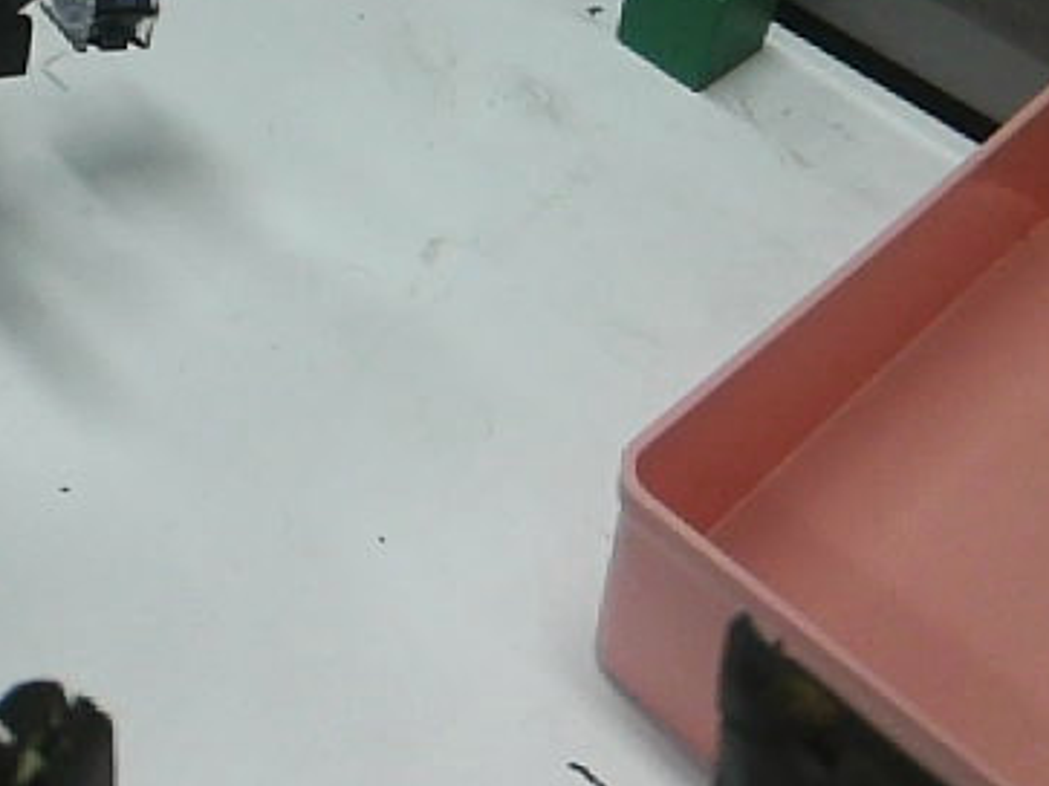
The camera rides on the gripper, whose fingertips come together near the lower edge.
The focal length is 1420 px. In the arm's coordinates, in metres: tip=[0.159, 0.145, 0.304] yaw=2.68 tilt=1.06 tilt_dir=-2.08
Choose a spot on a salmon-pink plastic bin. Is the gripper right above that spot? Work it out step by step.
Salmon-pink plastic bin: pixel (1001, 478)
Spot straight below the gripper: below the picture
Gap right in the picture ≈ 0.234 m
Gap up in the picture ≈ 0.247 m
Picture right, in the arm's axes = (cos(yaw), sin(yaw)) = (cos(2.68), sin(2.68)) = (-0.895, 0.445)
Picture up, in the arm's axes = (-sin(yaw), cos(yaw)) = (-0.445, -0.895)
Move = gap right × picture right + gap up × picture up = 0.234 × (-0.895, 0.445) + 0.247 × (-0.445, -0.895) = (-0.319, -0.117) m
New position = tip + move = (0.159, 0.145) + (-0.319, -0.117) = (-0.160, 0.028) m
Distance to move = √((-0.319)² + (-0.117)²) = 0.340 m
Lined up (within 0.02 m)? 0.340 ≥ 0.02, so no
